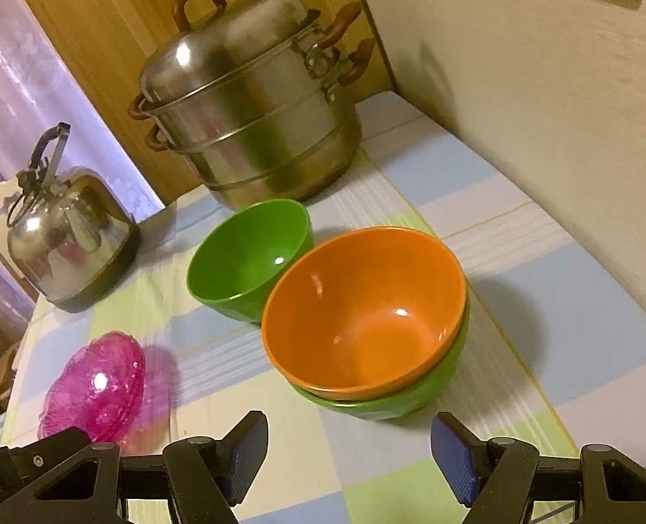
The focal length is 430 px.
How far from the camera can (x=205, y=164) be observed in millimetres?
583

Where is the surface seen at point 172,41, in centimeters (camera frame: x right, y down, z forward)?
(-20.4, -30.2, 51.2)

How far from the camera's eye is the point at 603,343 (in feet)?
0.986

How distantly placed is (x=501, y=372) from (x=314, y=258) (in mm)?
181

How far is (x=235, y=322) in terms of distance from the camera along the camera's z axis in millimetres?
508

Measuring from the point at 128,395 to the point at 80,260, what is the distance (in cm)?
33.1

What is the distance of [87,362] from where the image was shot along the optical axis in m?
0.520

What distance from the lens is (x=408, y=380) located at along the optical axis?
26.4cm

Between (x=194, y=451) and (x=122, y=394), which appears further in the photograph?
(x=122, y=394)

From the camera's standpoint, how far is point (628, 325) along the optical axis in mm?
300

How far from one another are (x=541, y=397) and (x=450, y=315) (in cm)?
9.8

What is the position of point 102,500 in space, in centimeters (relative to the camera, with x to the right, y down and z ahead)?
(-3.9, 4.0, 6.1)

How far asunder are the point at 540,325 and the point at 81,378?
1.819 ft

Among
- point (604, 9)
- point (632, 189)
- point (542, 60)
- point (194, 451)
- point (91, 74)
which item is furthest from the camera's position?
point (91, 74)

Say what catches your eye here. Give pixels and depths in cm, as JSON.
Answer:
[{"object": "orange bowl", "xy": [365, 313], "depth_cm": 38.3}, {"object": "wall", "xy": [643, 174], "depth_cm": 25.3}]

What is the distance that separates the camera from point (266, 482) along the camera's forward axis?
1.117 feet

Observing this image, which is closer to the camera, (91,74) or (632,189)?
(632,189)

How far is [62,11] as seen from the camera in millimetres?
571
